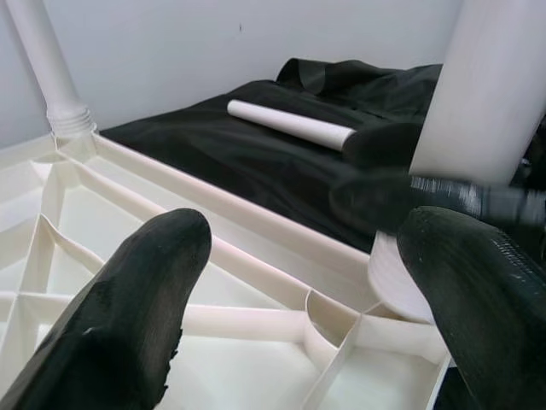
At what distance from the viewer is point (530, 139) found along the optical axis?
134mm

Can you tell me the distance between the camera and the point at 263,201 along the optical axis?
0.340 metres

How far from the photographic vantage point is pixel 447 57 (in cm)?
13.6

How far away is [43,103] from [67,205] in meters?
0.200

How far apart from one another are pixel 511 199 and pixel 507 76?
43mm

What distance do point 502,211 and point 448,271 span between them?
0.063 m

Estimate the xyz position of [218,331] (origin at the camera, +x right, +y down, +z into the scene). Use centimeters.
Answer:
(-3.8, 8.2, 22.3)

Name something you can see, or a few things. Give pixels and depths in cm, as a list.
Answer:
- spare leg [290,125]: 48.2 cm
- held leg [496,93]: 12.4 cm

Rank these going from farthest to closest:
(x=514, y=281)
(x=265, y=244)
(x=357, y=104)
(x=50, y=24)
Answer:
(x=357, y=104) → (x=50, y=24) → (x=265, y=244) → (x=514, y=281)

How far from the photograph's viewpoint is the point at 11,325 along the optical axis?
0.214m

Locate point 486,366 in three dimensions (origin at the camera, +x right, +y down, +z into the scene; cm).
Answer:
(4.0, 3.1, 6.6)

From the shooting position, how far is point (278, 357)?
0.208 meters

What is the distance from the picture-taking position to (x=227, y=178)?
372mm

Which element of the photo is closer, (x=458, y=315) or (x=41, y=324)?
(x=458, y=315)

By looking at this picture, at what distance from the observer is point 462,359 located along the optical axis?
73 mm

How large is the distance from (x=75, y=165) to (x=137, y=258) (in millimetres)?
363

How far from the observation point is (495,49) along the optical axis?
0.120 metres

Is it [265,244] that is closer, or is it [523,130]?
[523,130]
